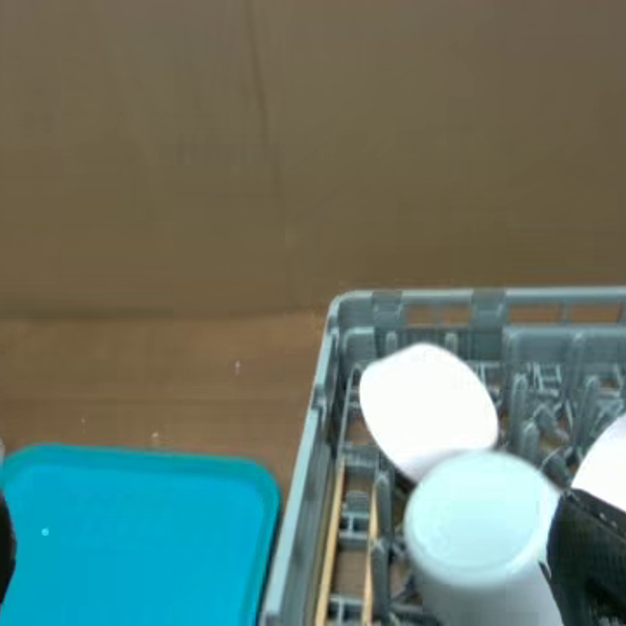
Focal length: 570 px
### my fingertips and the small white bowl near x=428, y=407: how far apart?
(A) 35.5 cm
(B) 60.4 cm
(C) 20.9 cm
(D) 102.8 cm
(A)

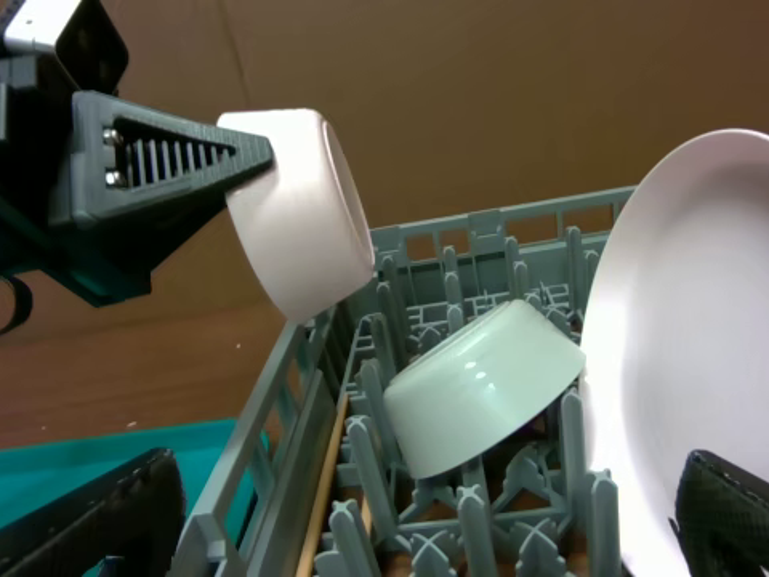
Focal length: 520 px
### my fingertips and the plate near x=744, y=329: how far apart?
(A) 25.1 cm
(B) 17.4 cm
(B)

